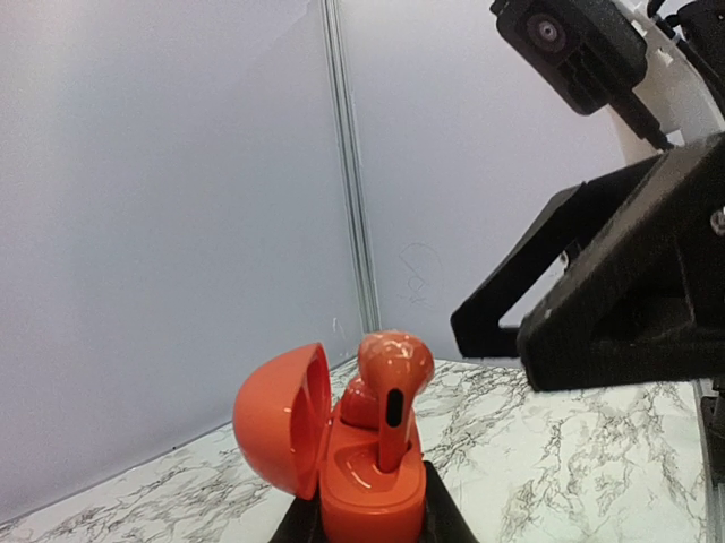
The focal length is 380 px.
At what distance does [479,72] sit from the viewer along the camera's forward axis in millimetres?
658

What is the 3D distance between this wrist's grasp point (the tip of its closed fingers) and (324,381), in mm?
30

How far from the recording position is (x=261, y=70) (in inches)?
27.40

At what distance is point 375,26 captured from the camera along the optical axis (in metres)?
0.775

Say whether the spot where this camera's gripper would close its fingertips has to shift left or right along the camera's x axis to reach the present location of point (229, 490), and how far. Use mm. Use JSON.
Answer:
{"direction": "left", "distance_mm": 187}

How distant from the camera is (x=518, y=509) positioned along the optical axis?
1.115 ft

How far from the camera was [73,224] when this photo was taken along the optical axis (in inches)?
17.61

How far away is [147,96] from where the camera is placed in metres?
0.522

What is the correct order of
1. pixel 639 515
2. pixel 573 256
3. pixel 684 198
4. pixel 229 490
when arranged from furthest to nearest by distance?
pixel 229 490
pixel 639 515
pixel 573 256
pixel 684 198

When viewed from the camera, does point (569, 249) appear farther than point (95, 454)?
No

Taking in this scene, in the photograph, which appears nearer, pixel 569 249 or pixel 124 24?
pixel 569 249

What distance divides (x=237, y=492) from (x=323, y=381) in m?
0.449

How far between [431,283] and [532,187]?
311mm

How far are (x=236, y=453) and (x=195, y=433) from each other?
0.425ft

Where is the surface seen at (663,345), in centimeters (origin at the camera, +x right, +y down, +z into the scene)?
(6.5, 1.5, 6.7)

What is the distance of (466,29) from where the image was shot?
2.122 ft

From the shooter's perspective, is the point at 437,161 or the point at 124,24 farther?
the point at 437,161

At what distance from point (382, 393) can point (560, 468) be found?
43.9 cm

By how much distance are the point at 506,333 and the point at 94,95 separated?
0.661 meters

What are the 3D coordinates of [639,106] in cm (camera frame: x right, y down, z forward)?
(9.0, -5.8, 9.7)

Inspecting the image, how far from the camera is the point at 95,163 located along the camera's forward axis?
1.538ft

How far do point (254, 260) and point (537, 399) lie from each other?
1.848ft

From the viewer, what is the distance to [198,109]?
1.970 feet

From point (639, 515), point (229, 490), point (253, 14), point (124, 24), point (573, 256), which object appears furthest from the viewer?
point (253, 14)

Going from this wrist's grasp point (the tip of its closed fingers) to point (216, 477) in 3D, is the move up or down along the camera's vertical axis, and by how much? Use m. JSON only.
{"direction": "down", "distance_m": 0.226}

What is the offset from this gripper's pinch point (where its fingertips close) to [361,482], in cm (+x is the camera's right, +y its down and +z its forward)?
(-0.2, -1.6, -2.9)

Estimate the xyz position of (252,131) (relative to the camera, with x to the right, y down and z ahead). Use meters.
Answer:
(-0.231, -0.290, 0.692)
